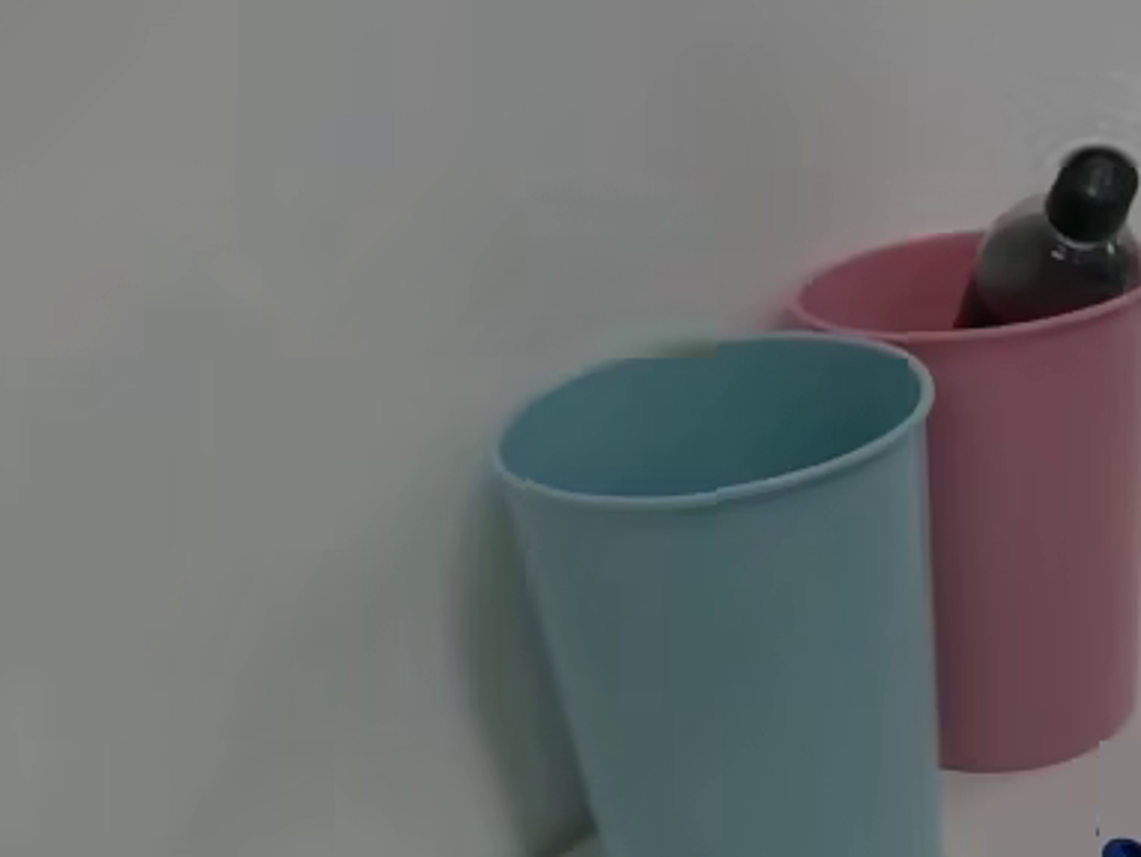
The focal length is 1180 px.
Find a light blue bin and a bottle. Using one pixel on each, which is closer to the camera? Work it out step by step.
Light blue bin: at (736, 613), depth ≈ 39.1 cm
Bottle: at (1079, 240), depth ≈ 47.0 cm
Compare the depths: 39.1 < 47.0
Closer to the camera: light blue bin
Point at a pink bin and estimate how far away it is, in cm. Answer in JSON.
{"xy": [1034, 467], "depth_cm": 48.7}
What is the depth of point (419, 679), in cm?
49.2
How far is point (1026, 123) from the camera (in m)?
0.66
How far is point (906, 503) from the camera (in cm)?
40.8
